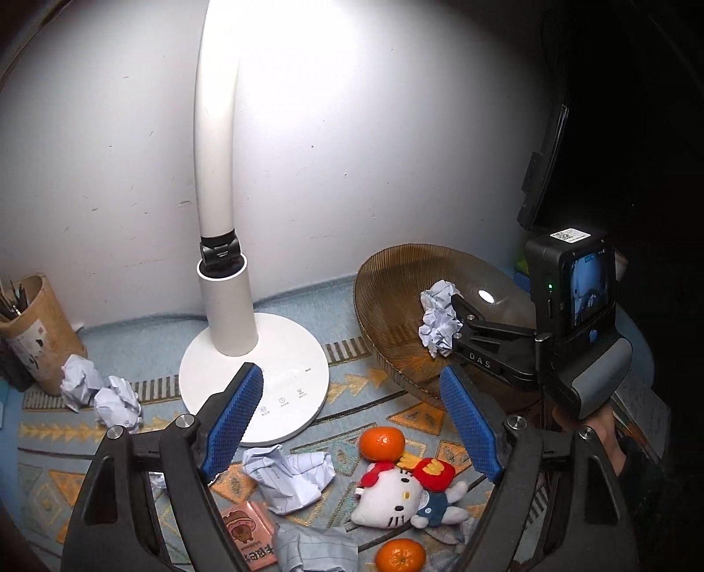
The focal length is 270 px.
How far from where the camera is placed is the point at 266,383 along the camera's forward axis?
24.1cm

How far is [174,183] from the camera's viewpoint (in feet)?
0.658

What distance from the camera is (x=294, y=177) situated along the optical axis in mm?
253

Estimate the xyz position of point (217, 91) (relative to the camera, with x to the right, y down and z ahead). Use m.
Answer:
(-0.081, -0.124, 0.116)

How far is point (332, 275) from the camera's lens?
1.169ft

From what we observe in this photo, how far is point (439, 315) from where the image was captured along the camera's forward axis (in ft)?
1.050

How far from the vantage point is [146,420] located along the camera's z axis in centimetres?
19.1

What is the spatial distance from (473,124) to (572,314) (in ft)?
0.956

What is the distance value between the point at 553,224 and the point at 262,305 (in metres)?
0.422

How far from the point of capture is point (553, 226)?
0.991ft

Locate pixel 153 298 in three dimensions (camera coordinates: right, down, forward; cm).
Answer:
(-23.2, 0.6, 25.9)

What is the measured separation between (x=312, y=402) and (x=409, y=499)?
4.90 inches

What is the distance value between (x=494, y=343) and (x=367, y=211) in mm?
210

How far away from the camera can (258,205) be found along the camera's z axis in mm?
255

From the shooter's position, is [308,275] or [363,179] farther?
[308,275]

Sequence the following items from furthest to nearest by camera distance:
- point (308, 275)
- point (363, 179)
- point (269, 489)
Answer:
point (308, 275), point (363, 179), point (269, 489)

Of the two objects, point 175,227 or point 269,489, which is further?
point 175,227

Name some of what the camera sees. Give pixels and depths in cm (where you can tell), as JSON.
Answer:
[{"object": "small brown card", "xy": [248, 535]}, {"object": "tan cup", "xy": [37, 330]}, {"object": "rug", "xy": [132, 334], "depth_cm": 25.7}, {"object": "paper balls", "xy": [438, 319], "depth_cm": 31.7}, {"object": "flat crumpled paper", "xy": [290, 474], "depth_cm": 17.5}, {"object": "white cat toy", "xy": [398, 494], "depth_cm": 15.9}]
